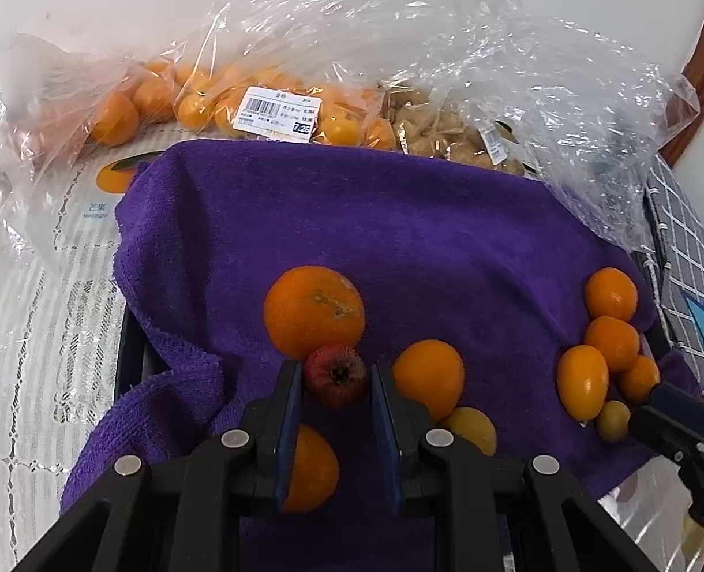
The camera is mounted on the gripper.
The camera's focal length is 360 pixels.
Which of the two, the point at (209, 275) or the point at (535, 240), is further from the camera?
Answer:
the point at (535, 240)
Which of the two, the point at (504, 437) or the point at (587, 196), is further from the camera?
Answer:
the point at (587, 196)
Which of the two, the point at (138, 258) or the point at (463, 243), is further from the camera?
Answer:
the point at (463, 243)
Length of the straight line joining the point at (261, 83) and the point at (587, 196)?
Answer:
about 0.273 m
depth from camera for the point at (261, 83)
Answer:
about 0.223 m
From the point at (535, 240), how far is the point at (463, 243)?
Answer:
about 0.072 m
